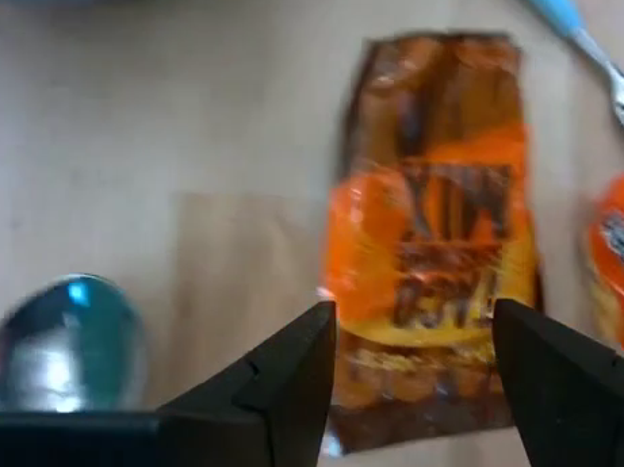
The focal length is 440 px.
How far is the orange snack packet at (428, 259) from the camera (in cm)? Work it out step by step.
Real span: about 11.8 cm
Opposite edges: (418, 35), (436, 435)
Span in the image = sqrt((436 - 418)^2 + (435 - 35)^2) = 400 px
Depth = focal length * real span / span in the image = 440 * 11.8 / 400 = 13.0 cm
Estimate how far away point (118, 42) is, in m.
0.13
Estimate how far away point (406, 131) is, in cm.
11.4
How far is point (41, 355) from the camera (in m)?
0.10
